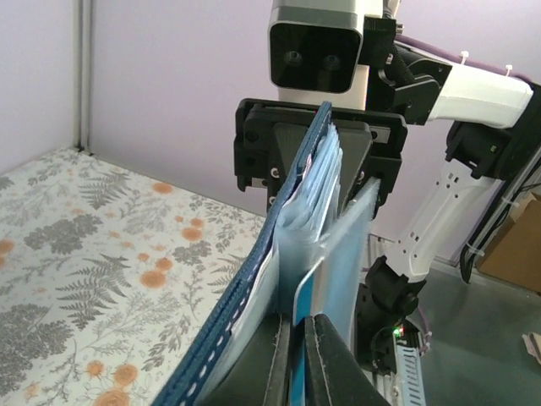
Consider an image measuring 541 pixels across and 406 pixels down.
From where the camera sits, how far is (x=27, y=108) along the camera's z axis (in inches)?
30.12

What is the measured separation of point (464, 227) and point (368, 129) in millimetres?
796

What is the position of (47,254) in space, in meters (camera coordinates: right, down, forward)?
(-0.367, 0.084, 0.621)

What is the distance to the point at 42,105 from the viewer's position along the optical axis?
80.1cm

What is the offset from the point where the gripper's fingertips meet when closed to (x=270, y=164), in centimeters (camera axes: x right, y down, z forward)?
(-0.7, -5.7, 12.3)

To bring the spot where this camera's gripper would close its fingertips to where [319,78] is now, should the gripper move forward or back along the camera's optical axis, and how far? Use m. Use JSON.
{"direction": "forward", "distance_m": 0.089}

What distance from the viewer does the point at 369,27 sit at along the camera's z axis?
16.7cm

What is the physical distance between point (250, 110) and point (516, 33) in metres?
0.702

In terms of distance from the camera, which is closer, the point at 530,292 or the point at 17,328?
the point at 17,328

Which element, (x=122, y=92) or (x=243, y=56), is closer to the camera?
(x=243, y=56)

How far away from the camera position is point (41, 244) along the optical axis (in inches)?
24.93

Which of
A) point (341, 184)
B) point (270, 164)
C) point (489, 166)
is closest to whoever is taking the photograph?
point (341, 184)

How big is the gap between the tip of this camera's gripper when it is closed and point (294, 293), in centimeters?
1.1

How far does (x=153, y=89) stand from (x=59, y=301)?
1.695 feet

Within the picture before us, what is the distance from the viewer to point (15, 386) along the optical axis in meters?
0.445

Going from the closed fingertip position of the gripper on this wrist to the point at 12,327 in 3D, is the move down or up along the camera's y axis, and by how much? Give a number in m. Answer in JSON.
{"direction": "down", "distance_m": 0.131}

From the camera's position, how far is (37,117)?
800 mm

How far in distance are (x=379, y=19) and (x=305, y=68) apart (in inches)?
1.59

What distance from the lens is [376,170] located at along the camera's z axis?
224 millimetres

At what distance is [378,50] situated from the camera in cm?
17.8

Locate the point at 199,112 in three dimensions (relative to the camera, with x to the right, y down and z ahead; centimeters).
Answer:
(-16.7, -21.4, 87.0)

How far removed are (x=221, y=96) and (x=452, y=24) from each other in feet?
1.637

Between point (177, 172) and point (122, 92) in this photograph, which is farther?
point (177, 172)

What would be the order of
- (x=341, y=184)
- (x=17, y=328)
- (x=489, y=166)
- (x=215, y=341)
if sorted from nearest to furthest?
1. (x=215, y=341)
2. (x=341, y=184)
3. (x=489, y=166)
4. (x=17, y=328)

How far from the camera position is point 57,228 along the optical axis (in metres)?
0.674

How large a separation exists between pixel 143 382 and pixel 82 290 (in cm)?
18.5

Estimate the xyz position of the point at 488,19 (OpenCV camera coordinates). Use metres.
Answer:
(0.407, -0.344, 0.654)
